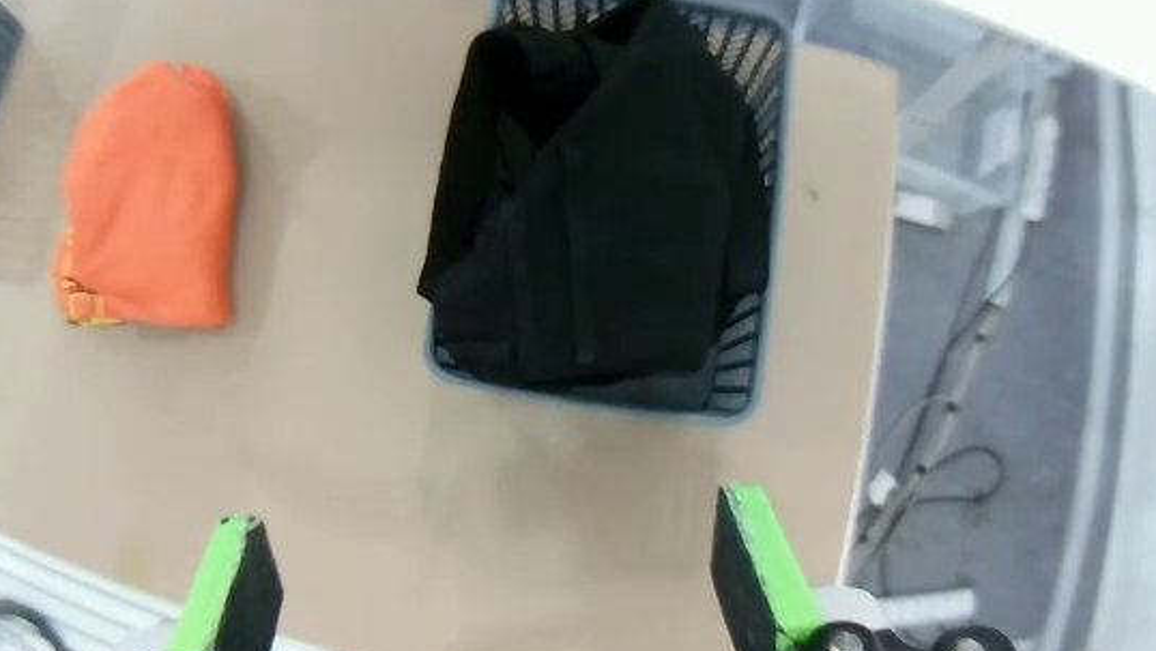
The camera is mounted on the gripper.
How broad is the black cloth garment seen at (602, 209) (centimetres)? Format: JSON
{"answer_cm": 21.8}

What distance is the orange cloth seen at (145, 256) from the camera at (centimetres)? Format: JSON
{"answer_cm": 60.7}

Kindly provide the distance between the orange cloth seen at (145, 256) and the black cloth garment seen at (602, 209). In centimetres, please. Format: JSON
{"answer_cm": 40.0}

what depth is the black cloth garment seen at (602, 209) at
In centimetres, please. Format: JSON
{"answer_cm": 44.8}

